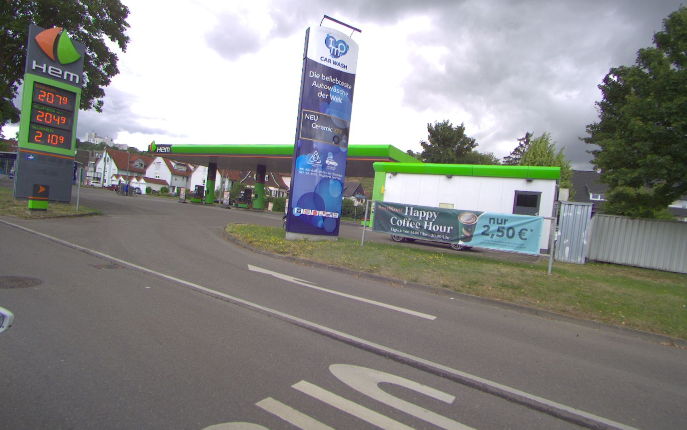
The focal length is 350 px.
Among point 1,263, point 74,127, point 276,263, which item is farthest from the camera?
point 74,127

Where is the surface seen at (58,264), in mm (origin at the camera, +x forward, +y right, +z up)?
(6850, -5560, -743)

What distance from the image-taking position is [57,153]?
16.4 meters

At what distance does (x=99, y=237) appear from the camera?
10.7 metres

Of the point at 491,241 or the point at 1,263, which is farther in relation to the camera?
the point at 491,241

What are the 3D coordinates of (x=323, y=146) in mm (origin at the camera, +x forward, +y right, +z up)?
(12831, -798, 2715)

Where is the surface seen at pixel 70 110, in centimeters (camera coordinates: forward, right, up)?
(1684, -1310, 522)

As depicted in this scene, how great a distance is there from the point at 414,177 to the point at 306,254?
42.6ft

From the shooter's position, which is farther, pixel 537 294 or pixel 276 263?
pixel 276 263

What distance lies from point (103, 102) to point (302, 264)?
70.4 feet

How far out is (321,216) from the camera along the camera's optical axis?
13.0 m

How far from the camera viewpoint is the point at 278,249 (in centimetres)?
1109

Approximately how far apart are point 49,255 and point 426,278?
8.40 metres

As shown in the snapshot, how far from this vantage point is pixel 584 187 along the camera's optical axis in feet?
185

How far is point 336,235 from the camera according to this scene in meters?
13.5

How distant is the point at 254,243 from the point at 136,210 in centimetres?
1244

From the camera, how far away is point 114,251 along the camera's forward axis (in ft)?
29.3

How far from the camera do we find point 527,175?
729 inches

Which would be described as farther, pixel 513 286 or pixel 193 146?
pixel 193 146

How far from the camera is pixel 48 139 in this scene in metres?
16.3

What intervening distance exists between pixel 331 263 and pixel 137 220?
10.8 meters

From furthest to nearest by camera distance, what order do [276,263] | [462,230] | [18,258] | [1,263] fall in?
[462,230]
[276,263]
[18,258]
[1,263]

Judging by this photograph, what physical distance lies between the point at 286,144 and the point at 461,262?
2016cm
